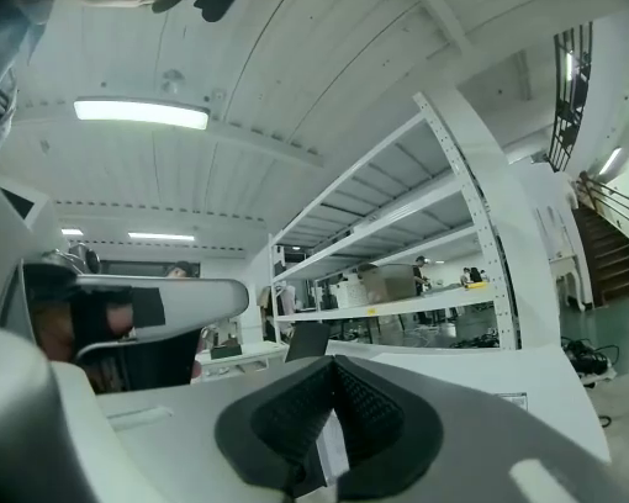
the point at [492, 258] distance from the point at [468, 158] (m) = 0.79
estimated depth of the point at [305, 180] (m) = 2.68
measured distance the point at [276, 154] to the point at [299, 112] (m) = 0.49
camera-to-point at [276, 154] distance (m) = 1.94
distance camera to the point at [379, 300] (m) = 1.12
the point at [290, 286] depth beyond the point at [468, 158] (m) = 4.29
